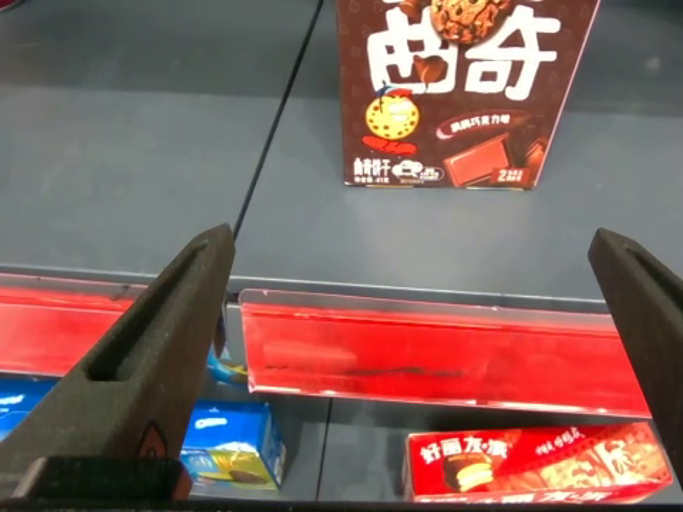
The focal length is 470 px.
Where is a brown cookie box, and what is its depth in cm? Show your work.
Position in the image: (451, 104)
Edges: (342, 94), (565, 94)
Size in pixels = 565 − 342 = 223 px
True size ≈ 8.7 cm
Depth = focal length × true size ÷ size in pixels = 470 × 8.7 ÷ 223 = 18.3 cm
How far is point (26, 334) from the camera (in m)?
0.20
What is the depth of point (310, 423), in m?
0.55
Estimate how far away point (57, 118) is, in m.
0.25
